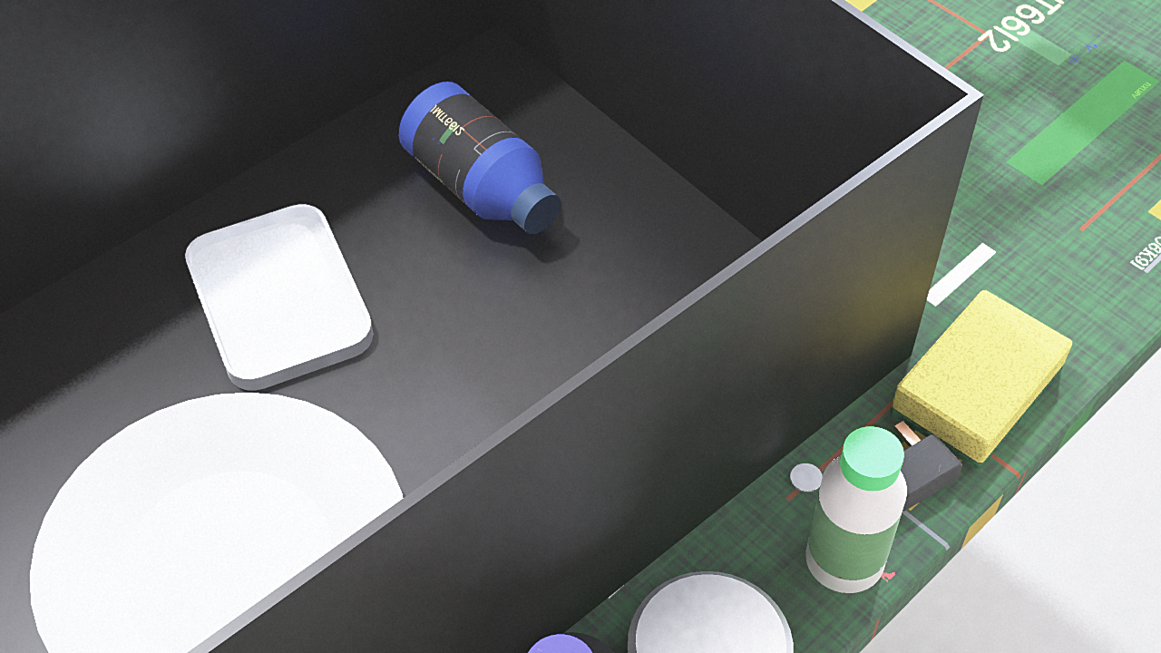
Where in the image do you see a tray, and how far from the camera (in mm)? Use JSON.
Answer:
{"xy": [278, 297], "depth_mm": 958}

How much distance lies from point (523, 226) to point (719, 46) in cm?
16.5

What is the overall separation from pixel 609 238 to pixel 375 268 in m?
0.15

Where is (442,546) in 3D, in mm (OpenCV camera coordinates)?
(-60, 95, 661)

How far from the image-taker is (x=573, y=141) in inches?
40.95

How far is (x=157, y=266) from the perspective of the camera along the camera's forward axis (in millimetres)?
977

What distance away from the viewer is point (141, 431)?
0.88m

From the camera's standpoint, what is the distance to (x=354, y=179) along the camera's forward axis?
102.1 centimetres

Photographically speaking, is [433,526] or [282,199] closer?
[433,526]

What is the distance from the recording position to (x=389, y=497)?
0.85 metres

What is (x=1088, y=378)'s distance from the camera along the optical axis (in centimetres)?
92.2

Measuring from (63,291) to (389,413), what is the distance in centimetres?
23.2

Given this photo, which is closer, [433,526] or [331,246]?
[433,526]

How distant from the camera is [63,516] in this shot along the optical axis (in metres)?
0.85

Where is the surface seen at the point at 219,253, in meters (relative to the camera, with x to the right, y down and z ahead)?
(-0.231, -0.047, 0.979)

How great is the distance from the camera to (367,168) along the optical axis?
3.369 feet

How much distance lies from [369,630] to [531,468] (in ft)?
0.33

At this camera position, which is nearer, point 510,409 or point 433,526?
point 433,526

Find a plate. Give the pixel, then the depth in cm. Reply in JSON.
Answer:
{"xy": [199, 521], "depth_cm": 86.1}
